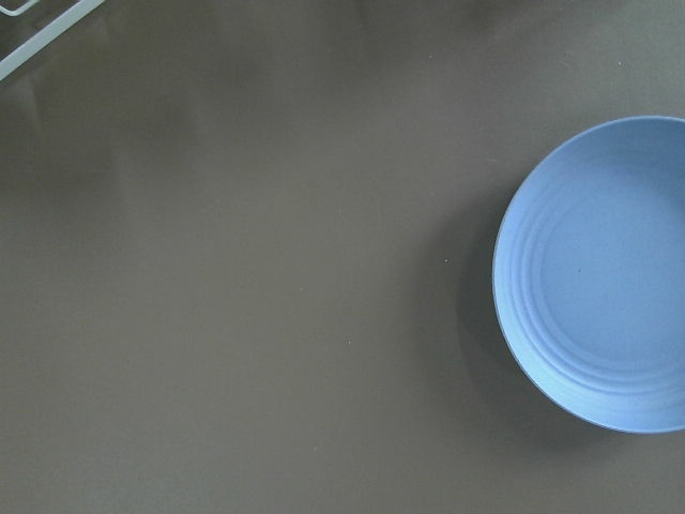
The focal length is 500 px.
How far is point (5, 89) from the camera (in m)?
0.372
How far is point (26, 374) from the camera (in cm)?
37.5
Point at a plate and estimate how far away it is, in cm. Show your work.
Location: (599, 278)
Endpoints: (588, 129), (588, 421)
Span in the image = 421 - 129 = 292 px
True span ~ 21.0 cm
Depth = focal length * true span / span in the image = 500 * 21.0 / 292 = 36.0 cm
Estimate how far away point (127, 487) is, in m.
0.377
